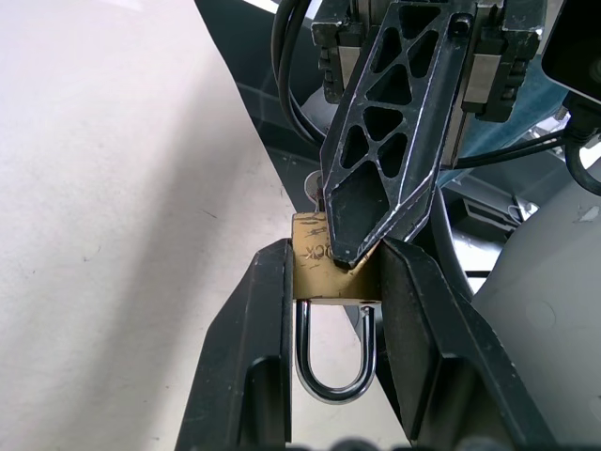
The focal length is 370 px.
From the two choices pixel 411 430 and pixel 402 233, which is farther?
pixel 402 233

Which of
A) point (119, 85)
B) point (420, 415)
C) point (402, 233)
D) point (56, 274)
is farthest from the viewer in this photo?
point (119, 85)

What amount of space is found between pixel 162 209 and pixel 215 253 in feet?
0.152

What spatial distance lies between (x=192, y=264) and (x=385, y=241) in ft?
0.564

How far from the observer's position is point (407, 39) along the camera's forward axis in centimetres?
9.7

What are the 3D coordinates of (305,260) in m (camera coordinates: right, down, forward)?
(0.001, 0.008, 0.088)

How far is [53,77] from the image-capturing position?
0.268m

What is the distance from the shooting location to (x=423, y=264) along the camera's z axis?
7.6cm

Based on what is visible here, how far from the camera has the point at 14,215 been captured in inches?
7.92

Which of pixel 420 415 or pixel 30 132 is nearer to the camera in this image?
pixel 420 415

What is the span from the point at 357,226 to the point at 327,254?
1.0cm

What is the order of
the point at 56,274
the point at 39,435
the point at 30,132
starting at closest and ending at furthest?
the point at 39,435 < the point at 56,274 < the point at 30,132

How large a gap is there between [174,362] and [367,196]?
0.157 m

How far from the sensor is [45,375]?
0.168 m

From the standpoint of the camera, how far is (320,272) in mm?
87

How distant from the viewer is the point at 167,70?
330 millimetres

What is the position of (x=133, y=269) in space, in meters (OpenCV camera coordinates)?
(-0.098, 0.024, 0.215)

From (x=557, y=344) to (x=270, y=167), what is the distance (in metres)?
0.234

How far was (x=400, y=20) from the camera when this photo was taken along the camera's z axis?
100 millimetres

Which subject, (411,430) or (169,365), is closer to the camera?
(411,430)

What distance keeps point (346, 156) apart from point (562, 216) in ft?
0.604

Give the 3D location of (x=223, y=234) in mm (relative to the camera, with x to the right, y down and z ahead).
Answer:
(-53, 4, 258)

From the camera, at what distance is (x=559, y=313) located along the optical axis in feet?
0.672
